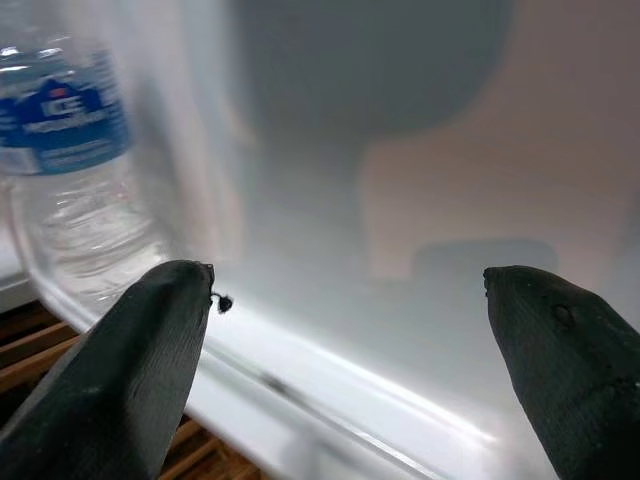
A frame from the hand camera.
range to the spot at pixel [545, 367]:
75 millimetres
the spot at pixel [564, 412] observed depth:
70 millimetres
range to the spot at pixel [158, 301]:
73 millimetres
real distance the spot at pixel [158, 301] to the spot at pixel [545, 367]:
73 millimetres
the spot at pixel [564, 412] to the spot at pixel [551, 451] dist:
11 millimetres
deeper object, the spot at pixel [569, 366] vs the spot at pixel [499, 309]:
The spot at pixel [499, 309]
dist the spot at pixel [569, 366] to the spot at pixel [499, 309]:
28 millimetres
